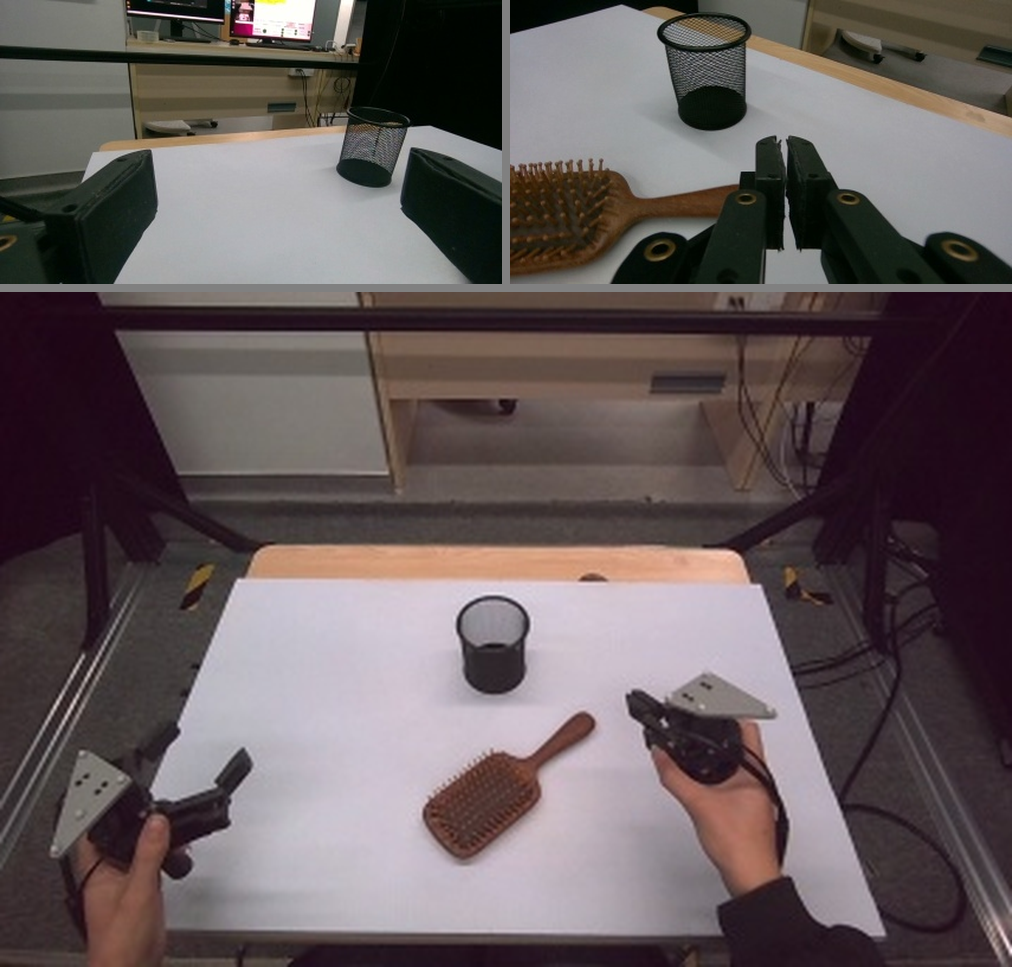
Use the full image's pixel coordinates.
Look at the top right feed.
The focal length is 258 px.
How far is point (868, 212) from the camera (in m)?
0.064
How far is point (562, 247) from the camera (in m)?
0.174
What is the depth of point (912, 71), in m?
1.718
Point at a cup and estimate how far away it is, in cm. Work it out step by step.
Position in the image: (706, 71)
Opposite edges: (670, 71), (744, 71)
Apparent span = 744 - 670 = 74 px
Real span: about 7.4 cm
Distance = focal length * real span / apparent span = 258 * 7.4 / 74 = 25.8 cm
